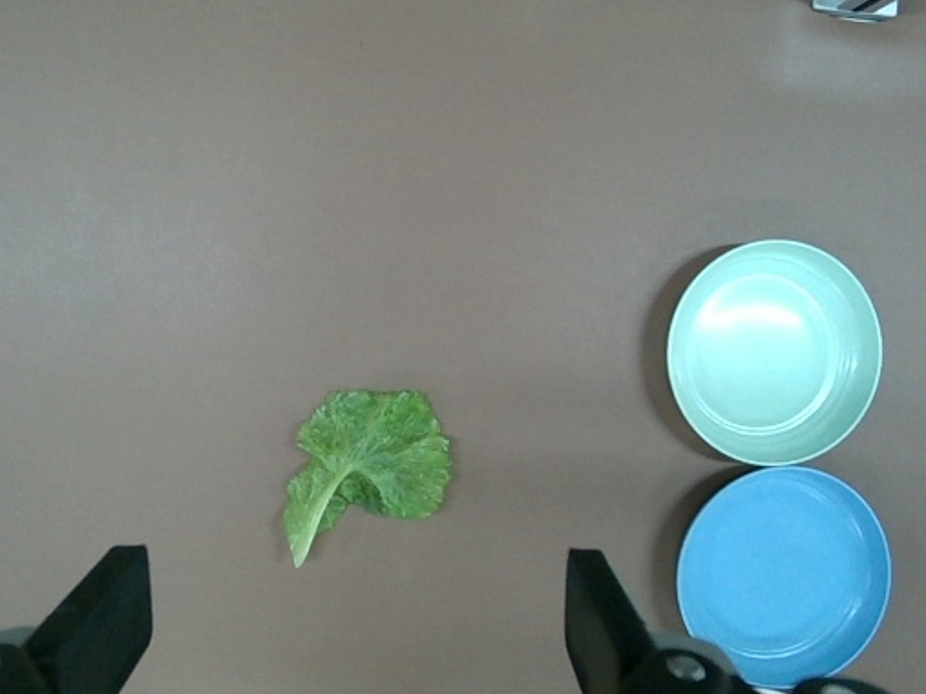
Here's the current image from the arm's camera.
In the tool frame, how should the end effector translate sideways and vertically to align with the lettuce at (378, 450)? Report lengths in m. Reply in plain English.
To center the lettuce at (378, 450) on the tool axis, the gripper moves 0.010 meters to the left and 0.085 meters down.
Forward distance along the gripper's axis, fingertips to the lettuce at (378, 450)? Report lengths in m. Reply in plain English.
Projected onto the approach axis, the distance from the fingertips to the lettuce at (378, 450) comes to 0.433 meters.
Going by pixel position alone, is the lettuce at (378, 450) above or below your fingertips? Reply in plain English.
In the image, the lettuce at (378, 450) is above the fingertips.
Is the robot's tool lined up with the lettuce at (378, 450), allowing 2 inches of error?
No.
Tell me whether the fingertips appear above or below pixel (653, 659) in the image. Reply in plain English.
The fingertips appear above pixel (653, 659) in the image.
